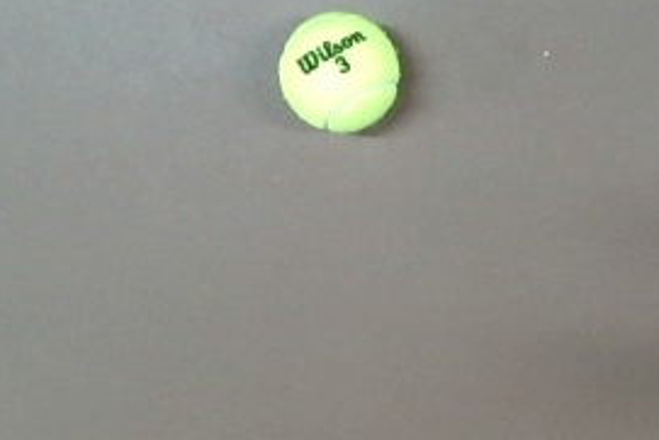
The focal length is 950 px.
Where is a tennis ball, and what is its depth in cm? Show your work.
Position in the image: (339, 74)
Edges: (280, 72), (400, 72)
Size in the image = 400 - 280 = 120 px
Physical size ≈ 6.7 cm
Distance from the camera = focal length * physical size / size in the image = 950 * 6.7 / 120 = 53.0 cm
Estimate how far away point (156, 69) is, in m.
0.585
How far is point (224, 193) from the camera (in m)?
0.597
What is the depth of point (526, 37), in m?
0.576
